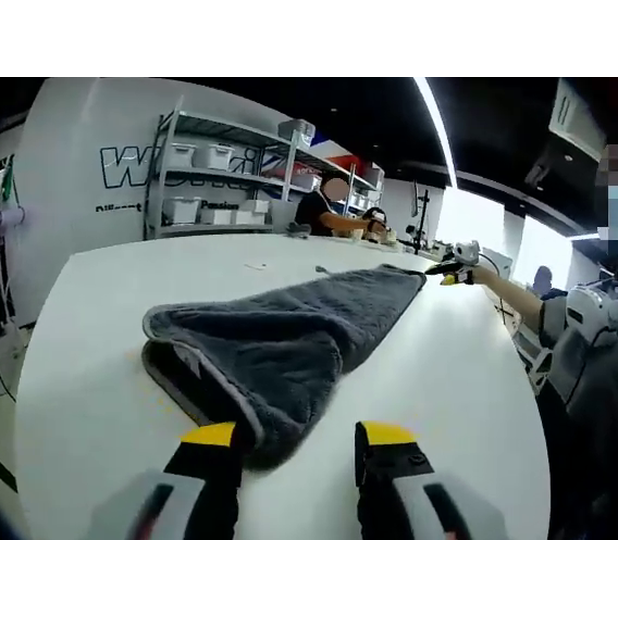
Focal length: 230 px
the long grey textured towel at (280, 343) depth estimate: 183 millimetres
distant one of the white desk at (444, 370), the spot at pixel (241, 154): the spot at pixel (241, 154)
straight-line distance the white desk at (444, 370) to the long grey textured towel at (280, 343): 194 millimetres
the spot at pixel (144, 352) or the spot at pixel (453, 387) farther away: the spot at pixel (453, 387)
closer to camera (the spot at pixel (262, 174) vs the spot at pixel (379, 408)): the spot at pixel (379, 408)
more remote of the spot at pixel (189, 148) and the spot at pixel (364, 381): the spot at pixel (189, 148)
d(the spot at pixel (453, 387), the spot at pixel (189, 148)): 2376 millimetres
